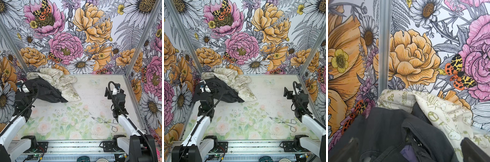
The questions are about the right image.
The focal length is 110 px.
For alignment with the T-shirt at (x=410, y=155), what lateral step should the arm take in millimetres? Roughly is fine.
right: 4
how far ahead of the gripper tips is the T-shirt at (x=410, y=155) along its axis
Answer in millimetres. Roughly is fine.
109
